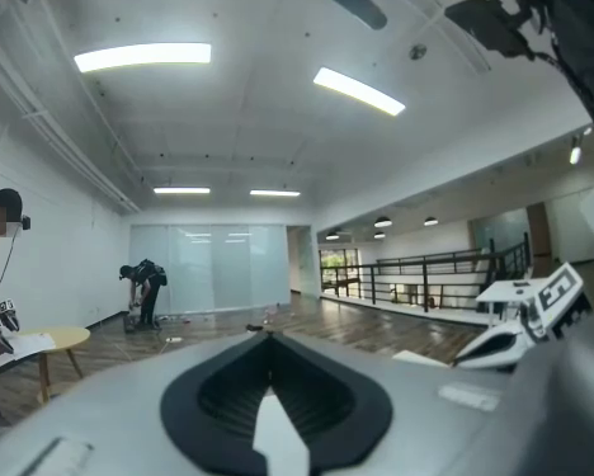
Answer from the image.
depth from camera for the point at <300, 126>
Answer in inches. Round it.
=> 130 in, roughly.
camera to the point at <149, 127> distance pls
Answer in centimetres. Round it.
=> I'd say 241 cm.
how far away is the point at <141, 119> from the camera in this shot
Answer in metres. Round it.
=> Close to 2.20 m.
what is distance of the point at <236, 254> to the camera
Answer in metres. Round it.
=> Somewhere near 4.71 m.
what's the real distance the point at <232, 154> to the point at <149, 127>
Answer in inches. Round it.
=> It comes to 70 in.
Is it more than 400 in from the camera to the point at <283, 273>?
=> no
